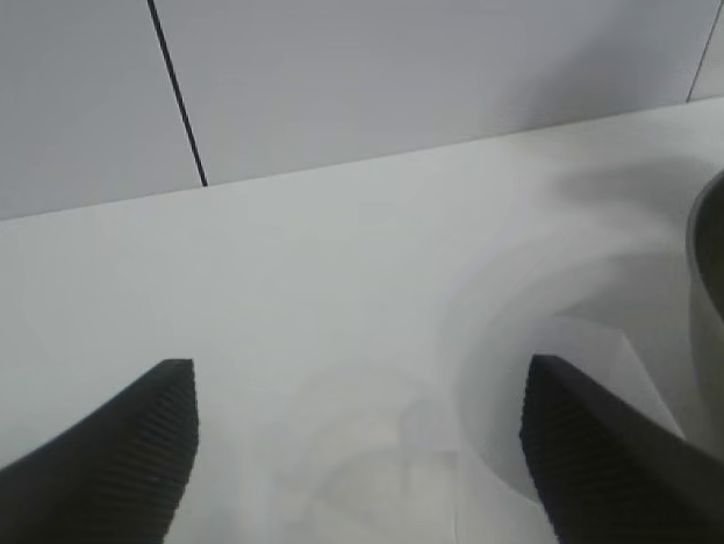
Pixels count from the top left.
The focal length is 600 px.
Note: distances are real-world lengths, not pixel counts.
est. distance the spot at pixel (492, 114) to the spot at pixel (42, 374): 13.8 inches.
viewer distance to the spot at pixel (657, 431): 3.6 inches.
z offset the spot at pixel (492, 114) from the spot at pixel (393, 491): 8.2 inches.
